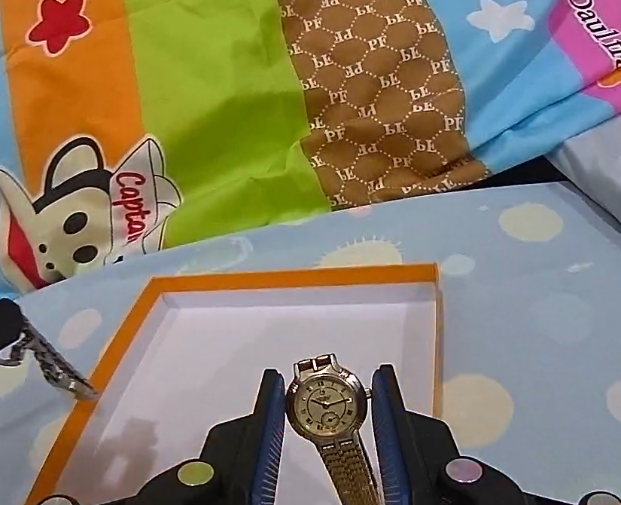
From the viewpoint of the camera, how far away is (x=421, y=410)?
22.8cm

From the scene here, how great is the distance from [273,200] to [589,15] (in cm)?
38.3

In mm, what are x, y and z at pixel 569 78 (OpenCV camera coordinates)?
(239, -165, 365)

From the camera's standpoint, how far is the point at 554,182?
1.202 ft

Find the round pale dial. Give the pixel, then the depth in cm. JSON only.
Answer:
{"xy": [326, 404], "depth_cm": 11.5}

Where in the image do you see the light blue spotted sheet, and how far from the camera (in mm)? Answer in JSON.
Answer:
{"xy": [589, 404], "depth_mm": 200}

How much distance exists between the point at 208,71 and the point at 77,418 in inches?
11.83

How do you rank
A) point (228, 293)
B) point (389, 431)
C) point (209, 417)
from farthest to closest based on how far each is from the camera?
1. point (228, 293)
2. point (209, 417)
3. point (389, 431)

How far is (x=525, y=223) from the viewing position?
0.329 meters

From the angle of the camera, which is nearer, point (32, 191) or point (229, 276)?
point (229, 276)

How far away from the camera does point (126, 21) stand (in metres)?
0.388

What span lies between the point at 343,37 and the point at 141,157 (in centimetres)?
21.4

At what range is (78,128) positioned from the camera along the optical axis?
0.391 meters

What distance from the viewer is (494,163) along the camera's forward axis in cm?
36.6

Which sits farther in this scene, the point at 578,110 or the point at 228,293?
the point at 578,110

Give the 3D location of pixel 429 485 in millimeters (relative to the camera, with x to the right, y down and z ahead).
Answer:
(21, 41, 73)

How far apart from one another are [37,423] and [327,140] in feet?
1.059

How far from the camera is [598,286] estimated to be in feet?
0.852

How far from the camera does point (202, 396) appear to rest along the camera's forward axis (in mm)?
272
